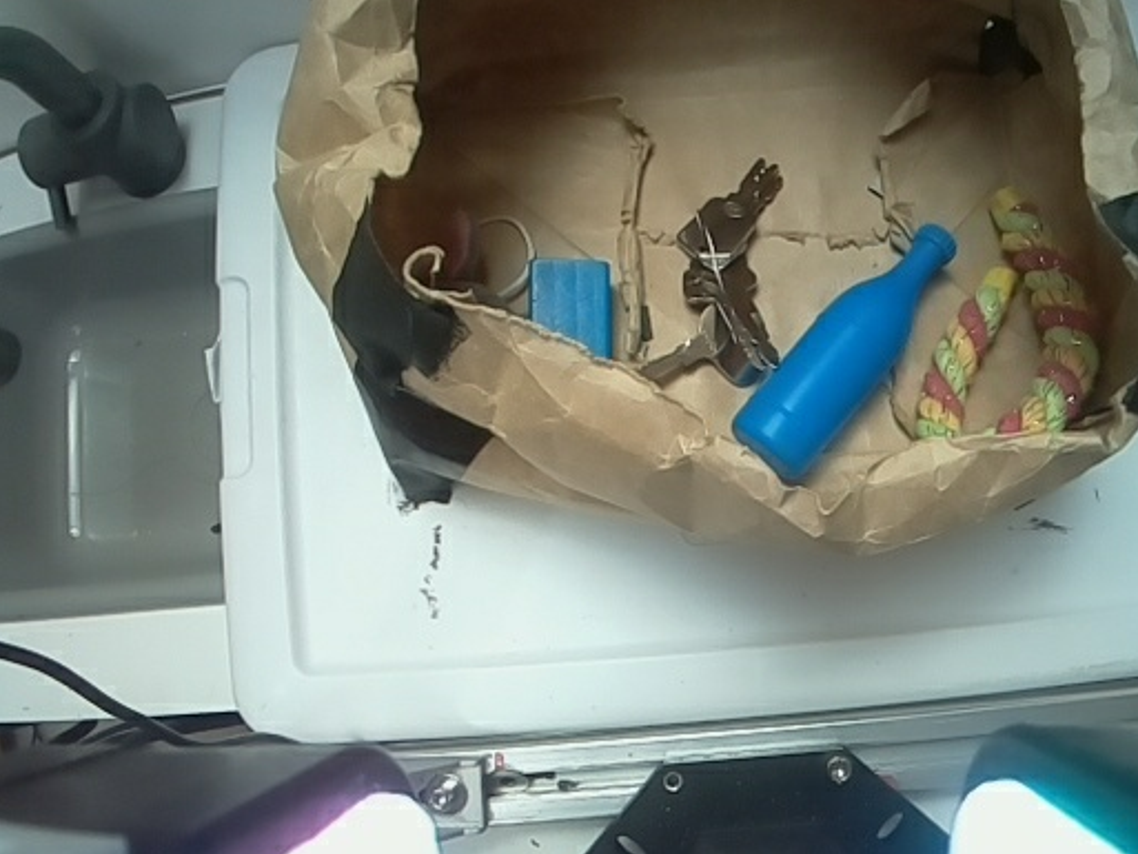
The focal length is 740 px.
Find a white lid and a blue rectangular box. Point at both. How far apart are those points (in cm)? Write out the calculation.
White lid: at (724, 604), depth ≈ 28.1 cm
Blue rectangular box: at (573, 296), depth ≈ 26.4 cm
Offset in the image plane ≈ 12.6 cm
Depth offset = 28.1 - 26.4 = 1.7 cm
Distance = sqrt(offset in the image plane^2 + depth offset^2) = sqrt(12.6^2 + 1.7^2) = 12.7 cm
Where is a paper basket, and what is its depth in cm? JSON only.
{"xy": [659, 449], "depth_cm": 16.2}
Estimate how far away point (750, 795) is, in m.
0.256
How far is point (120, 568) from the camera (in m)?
0.348
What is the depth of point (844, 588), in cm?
28.0
